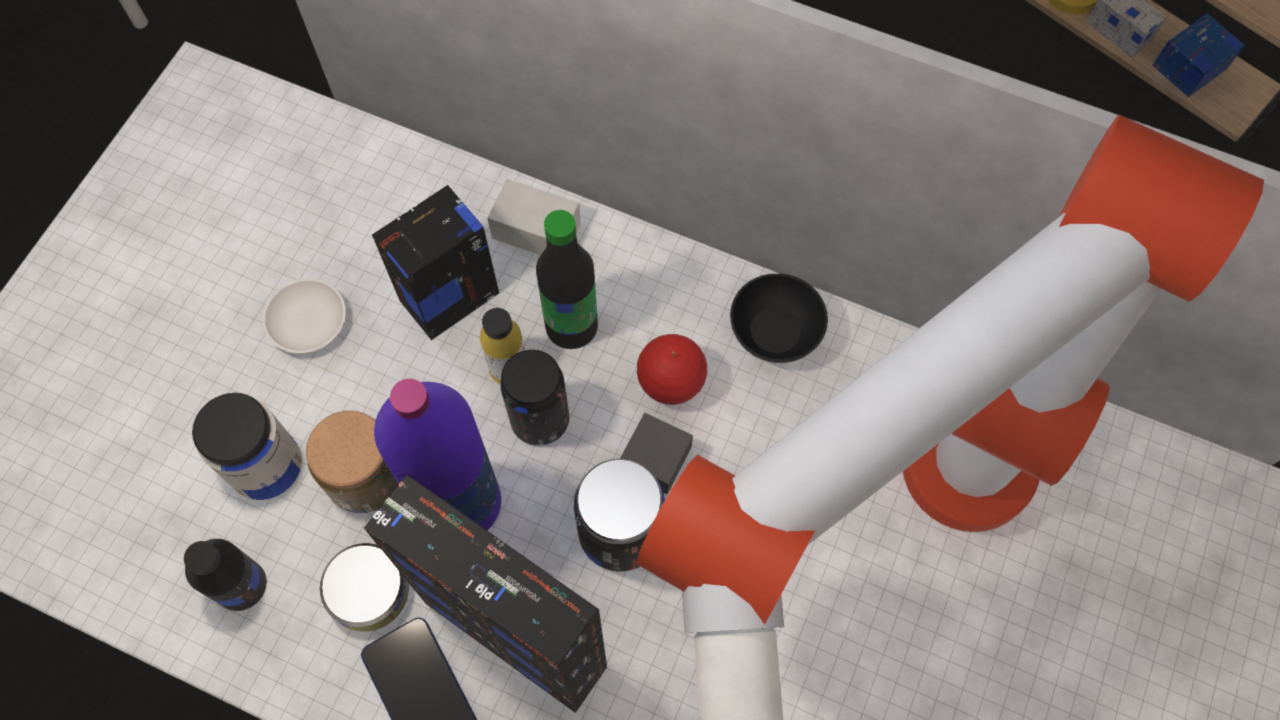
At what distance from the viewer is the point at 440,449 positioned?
39.44 inches

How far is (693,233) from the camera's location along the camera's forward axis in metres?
1.806

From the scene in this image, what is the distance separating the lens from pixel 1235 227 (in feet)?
2.806

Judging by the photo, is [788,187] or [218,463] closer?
[218,463]

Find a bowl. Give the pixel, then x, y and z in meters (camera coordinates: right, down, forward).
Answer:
(304, 316), at (-0.380, -0.049, 1.325)

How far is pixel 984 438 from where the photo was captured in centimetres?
105.9

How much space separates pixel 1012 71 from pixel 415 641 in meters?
1.688

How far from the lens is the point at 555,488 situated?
4.104 feet

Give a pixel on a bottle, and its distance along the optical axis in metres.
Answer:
(224,574), 1.114 metres

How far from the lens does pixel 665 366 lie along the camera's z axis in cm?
123.2

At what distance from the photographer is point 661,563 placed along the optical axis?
94.3 cm

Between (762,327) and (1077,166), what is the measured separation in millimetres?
392

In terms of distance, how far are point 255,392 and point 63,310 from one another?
25.2 centimetres

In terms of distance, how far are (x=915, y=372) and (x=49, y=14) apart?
2104 millimetres

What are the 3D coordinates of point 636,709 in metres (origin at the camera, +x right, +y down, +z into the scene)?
(-0.003, 0.347, 1.162)

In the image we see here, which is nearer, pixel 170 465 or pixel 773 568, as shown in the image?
pixel 773 568

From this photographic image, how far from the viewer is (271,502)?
1.243 metres

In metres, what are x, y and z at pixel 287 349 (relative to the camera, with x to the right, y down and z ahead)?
(-0.387, -0.012, 1.284)
